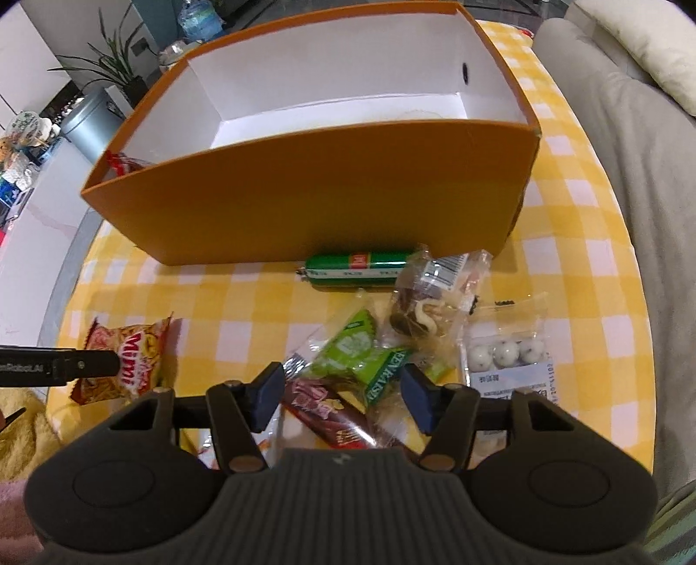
I'm wondering how far the brown chocolate bar @ (326, 412) is from the green sausage @ (357, 263). (Unit: millimetres)
=> Roughly 95 mm.
Of the green sausage @ (357, 263) and the brown chocolate bar @ (326, 412), which one is farther from the camera?
=> The green sausage.
For this image, determine the depth of the green packet @ (365, 352). (Unit: millimetres)
=> Roughly 164 mm.
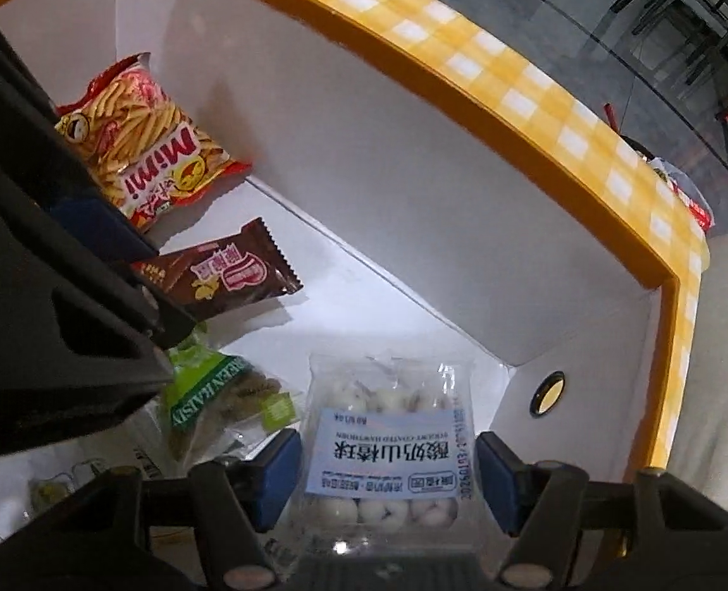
I'm wondering how far point (706, 14) is from point (437, 462). (Unit: millimetres)
=> Roughly 2737 mm.
Of point (290, 251) and point (428, 195), which one is farther from the camera?
=> Point (290, 251).
For this image, determine the depth of the green raisin packet @ (220, 402). (Unit: millimetres)
=> Roughly 162 mm.
